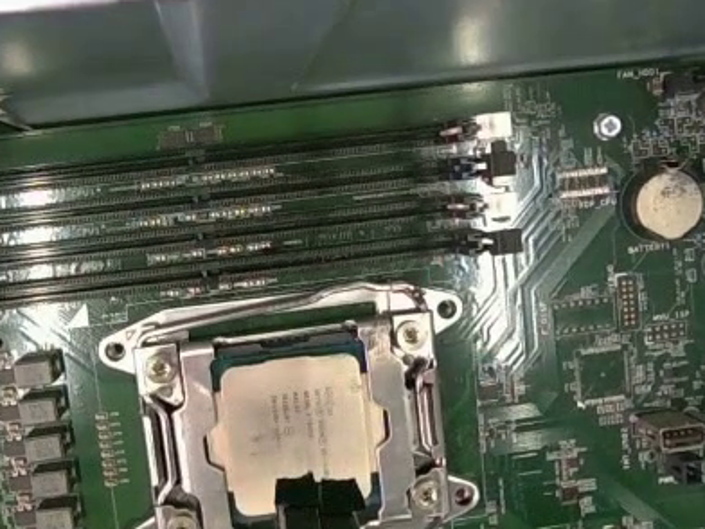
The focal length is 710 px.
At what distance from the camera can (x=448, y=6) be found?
0.112 m

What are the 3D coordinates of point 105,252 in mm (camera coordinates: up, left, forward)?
(3, 68, 190)

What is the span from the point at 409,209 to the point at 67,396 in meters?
0.109

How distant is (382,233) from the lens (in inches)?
7.97

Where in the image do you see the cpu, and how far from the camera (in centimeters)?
(292, 414), 19.7 centimeters

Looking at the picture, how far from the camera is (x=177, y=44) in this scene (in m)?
0.117

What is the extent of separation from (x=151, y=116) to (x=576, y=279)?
0.429 feet

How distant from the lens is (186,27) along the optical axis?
0.342ft

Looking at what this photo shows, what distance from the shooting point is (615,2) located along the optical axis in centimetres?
12.5

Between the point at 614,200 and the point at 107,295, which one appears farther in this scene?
the point at 614,200

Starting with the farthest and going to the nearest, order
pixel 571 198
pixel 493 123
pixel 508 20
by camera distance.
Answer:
pixel 571 198
pixel 493 123
pixel 508 20

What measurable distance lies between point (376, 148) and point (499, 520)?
0.382 ft

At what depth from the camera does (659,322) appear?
22.3 cm

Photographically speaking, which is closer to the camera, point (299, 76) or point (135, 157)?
point (299, 76)

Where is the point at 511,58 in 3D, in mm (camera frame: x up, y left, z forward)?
(52, -40, 181)

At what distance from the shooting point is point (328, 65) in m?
0.153

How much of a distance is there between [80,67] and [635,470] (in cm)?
19.5

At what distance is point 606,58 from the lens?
202 mm
